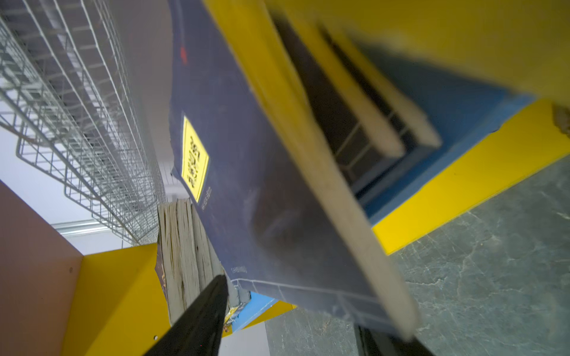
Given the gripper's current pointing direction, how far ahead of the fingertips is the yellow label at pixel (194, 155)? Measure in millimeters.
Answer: 49 mm from the fingertips.
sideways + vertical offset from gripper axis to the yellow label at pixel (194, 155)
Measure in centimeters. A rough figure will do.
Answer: It's 5 cm left and 4 cm up in the gripper's frame.
